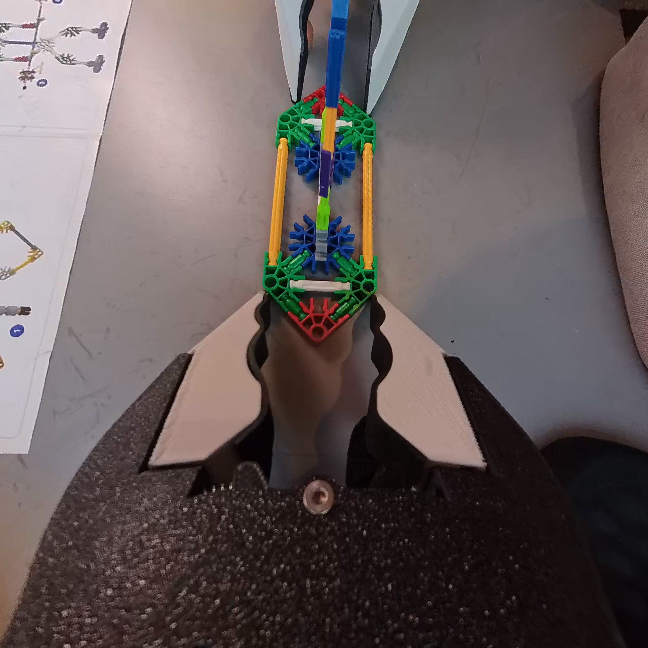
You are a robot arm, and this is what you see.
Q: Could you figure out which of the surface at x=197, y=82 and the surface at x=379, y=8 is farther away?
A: The surface at x=197, y=82
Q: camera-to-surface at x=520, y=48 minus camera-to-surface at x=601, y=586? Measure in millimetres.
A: 92 mm
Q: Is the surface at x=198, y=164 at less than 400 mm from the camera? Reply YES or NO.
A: YES
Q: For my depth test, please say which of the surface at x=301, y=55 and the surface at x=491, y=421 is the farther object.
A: The surface at x=301, y=55
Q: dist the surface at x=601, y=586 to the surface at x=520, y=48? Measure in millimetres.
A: 327 mm
